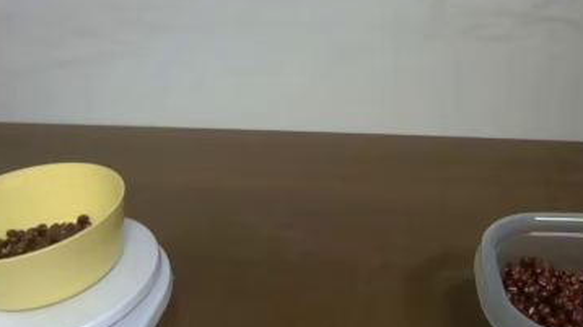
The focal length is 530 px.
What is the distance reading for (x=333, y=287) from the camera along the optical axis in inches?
14.95

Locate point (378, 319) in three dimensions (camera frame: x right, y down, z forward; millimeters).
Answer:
(59, 105, 347)

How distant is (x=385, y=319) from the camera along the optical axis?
34.6 centimetres

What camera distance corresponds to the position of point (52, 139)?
0.667m

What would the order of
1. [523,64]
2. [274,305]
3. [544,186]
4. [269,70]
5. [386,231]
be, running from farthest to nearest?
[269,70]
[523,64]
[544,186]
[386,231]
[274,305]

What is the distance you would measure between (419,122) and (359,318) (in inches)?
12.48

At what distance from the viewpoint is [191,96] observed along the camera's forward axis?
2.146ft

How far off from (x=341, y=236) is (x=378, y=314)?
0.099m

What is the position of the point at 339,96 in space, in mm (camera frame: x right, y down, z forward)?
(56, -76, 615)

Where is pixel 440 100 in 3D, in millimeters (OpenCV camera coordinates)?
(168, -71, 592)

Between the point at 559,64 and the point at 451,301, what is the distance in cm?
32.7

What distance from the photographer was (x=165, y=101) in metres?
0.665

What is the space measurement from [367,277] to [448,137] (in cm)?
27.6

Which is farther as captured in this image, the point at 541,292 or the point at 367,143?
the point at 367,143

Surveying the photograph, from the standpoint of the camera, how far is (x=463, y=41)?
56.1 centimetres

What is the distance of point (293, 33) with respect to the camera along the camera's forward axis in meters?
0.596

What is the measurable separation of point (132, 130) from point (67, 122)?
0.100m

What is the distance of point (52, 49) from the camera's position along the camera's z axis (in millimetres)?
666

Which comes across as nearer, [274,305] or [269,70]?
[274,305]

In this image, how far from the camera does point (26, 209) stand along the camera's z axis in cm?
38.4

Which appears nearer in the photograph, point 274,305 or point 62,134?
point 274,305

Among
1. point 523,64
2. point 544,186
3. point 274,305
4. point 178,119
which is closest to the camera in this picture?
point 274,305

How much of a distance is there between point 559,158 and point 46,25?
60.6 cm
